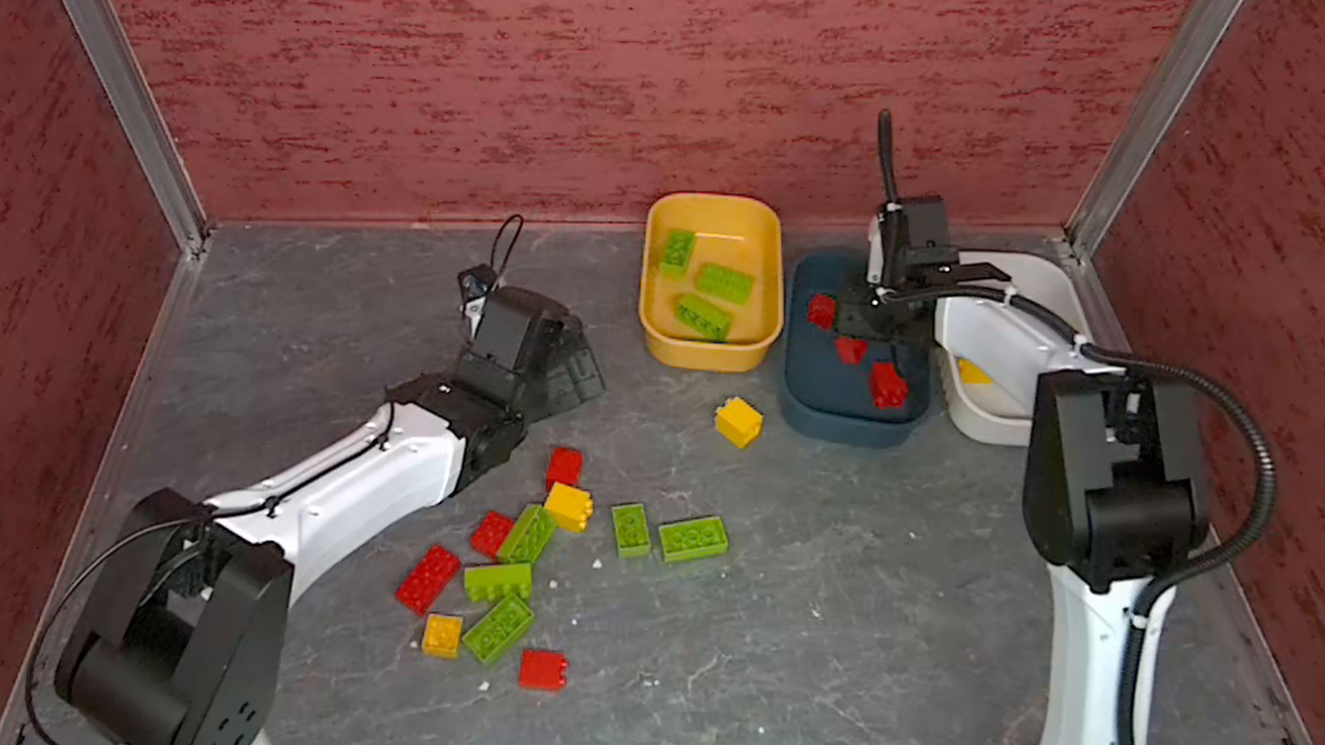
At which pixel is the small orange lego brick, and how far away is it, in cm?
(442, 637), 88.3 cm
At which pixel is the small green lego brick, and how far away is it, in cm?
(632, 527), 94.7 cm
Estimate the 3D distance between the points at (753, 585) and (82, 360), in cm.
76.4
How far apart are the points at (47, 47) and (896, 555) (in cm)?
101.6
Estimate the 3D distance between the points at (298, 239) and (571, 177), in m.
0.368
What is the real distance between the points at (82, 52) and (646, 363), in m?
0.718
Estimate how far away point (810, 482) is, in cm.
100.8
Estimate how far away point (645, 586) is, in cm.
92.6
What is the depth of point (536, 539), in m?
0.939
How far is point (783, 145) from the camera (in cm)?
116.7
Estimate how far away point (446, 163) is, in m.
1.198
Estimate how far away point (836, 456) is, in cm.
102.2
